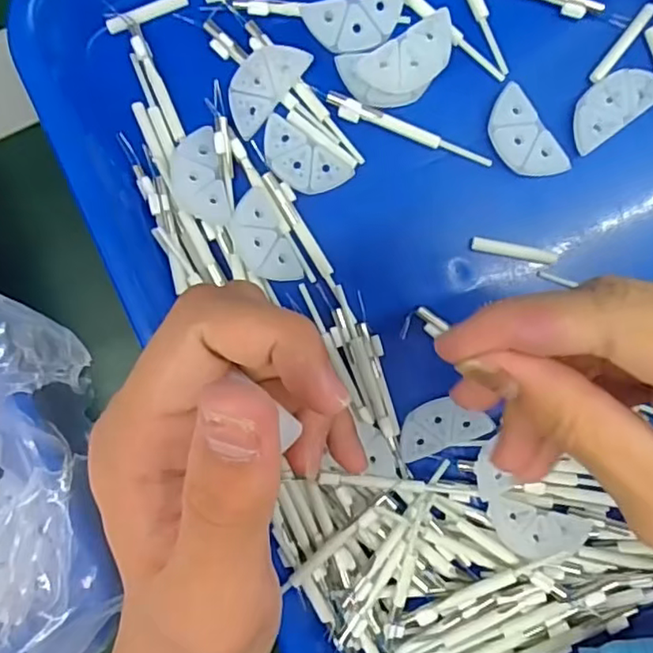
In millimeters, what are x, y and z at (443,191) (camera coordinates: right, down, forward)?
(47, -55, 247)

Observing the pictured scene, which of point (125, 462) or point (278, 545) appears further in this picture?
point (278, 545)

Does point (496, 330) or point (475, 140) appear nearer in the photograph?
point (496, 330)

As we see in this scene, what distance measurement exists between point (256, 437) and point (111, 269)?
0.135 meters

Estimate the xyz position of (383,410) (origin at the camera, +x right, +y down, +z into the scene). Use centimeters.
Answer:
(2.3, 3.4, 24.7)

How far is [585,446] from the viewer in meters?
0.159

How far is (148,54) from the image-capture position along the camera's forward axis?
24.3cm

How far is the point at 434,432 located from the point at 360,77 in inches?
5.61

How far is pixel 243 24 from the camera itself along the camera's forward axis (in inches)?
9.46

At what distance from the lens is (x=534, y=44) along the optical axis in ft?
0.783

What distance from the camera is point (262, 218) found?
0.242 m

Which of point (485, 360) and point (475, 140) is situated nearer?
point (485, 360)

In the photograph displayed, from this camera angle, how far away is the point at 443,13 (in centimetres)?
22.8

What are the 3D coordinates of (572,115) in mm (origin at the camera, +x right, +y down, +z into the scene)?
(97, -83, 240)

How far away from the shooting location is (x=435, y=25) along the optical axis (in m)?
0.227

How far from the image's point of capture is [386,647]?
9.76 inches

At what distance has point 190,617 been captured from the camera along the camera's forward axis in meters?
0.137

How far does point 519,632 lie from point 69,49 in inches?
11.27

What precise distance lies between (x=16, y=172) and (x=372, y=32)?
17.0 cm

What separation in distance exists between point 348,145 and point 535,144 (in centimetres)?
7.3
